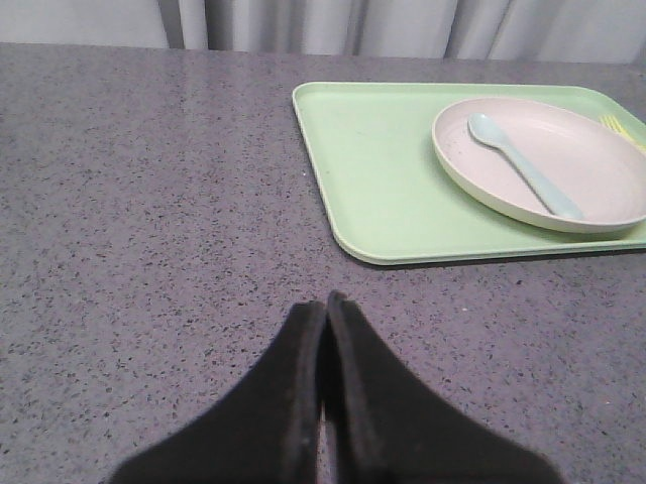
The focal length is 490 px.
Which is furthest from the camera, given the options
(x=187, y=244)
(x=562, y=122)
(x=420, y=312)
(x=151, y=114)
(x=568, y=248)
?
(x=562, y=122)

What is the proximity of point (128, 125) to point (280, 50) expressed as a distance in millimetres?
253

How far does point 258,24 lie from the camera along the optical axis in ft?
1.944

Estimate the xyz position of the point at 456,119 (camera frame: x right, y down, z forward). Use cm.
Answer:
(13.0, -9.8, 48.5)

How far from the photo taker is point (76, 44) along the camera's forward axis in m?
0.558

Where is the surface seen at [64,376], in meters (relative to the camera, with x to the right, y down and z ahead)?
(-0.134, 0.081, 0.258)

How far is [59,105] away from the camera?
45.9 centimetres

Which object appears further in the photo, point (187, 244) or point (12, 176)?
point (12, 176)

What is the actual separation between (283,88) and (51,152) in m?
0.238

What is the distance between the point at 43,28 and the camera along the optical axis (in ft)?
1.783

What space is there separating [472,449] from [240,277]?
0.270m

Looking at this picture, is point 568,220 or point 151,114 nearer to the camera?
point 568,220

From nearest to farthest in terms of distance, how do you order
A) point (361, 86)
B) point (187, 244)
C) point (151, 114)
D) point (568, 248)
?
point (187, 244), point (568, 248), point (151, 114), point (361, 86)

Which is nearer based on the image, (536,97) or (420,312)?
(420,312)

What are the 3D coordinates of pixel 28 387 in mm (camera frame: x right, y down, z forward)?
(-149, 85, 252)

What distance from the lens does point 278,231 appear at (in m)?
0.361

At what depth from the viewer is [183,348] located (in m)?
0.278

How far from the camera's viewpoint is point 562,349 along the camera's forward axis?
307mm

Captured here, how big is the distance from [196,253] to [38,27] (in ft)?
1.254

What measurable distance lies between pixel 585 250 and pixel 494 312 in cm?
10.0

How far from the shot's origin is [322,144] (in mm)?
456

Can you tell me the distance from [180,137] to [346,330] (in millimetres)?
377

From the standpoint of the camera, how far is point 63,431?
0.237 m
